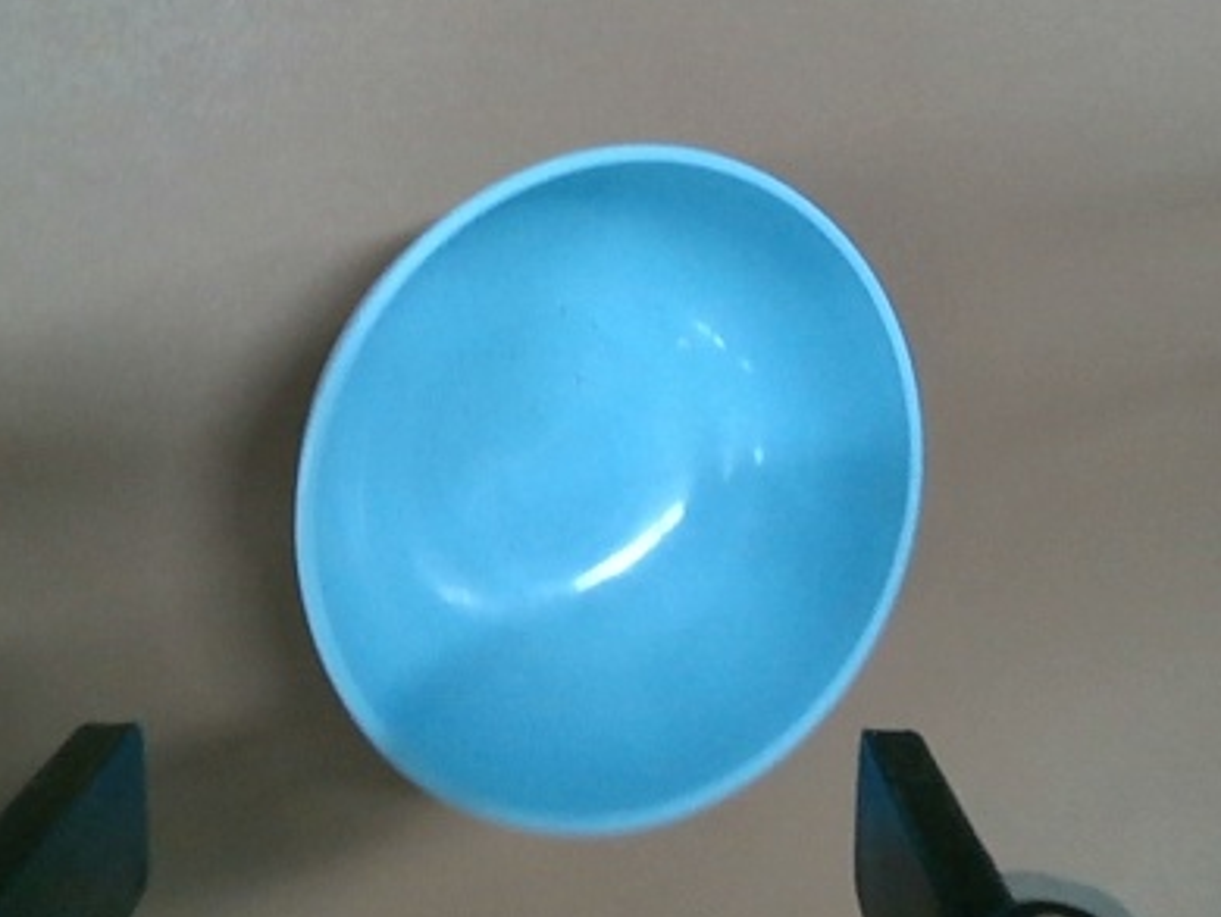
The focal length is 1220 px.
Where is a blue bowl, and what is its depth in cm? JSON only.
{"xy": [612, 496], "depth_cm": 28.5}
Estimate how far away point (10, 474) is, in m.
0.239
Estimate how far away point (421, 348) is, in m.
0.255
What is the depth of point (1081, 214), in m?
0.355
